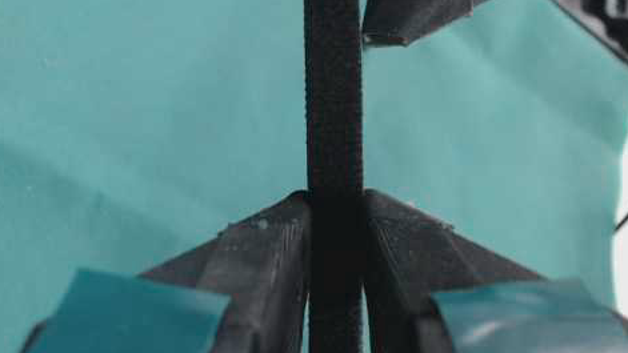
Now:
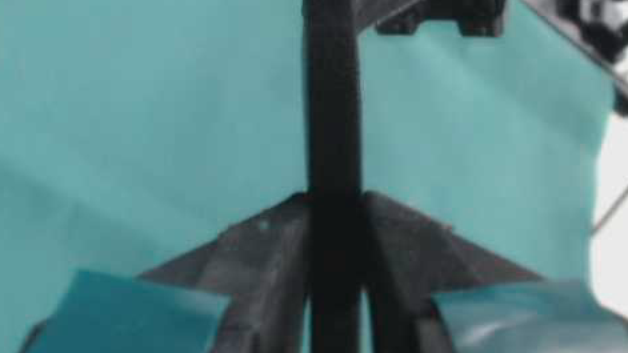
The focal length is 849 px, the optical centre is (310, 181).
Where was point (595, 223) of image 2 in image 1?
[617, 223]
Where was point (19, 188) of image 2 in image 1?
[40, 179]
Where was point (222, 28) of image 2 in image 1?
[244, 21]
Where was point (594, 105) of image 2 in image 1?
[618, 102]
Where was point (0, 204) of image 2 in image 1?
[21, 194]
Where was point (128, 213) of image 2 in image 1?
[148, 205]
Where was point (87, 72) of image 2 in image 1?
[109, 64]
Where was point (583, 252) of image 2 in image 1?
[605, 253]
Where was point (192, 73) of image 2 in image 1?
[214, 66]
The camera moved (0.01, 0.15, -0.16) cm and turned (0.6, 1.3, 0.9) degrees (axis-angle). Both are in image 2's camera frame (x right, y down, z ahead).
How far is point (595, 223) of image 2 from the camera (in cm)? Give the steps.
In image 1: (617, 223)
Lens distortion: small
Without the rotation = (617, 223) rotated by (-0.6, -1.3, -0.9) degrees = (596, 227)
Parallax in y = 227 − 223 = 4 px, too small to triangulate
Estimated depth ≈ 65.2 cm
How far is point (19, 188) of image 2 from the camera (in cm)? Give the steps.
In image 1: (40, 179)
Lens distortion: small
Without the rotation = (40, 179) rotated by (-0.6, -1.3, -0.9) degrees = (19, 192)
Parallax in y = 192 − 188 = 4 px, too small to triangulate
Estimated depth ≈ 39.2 cm
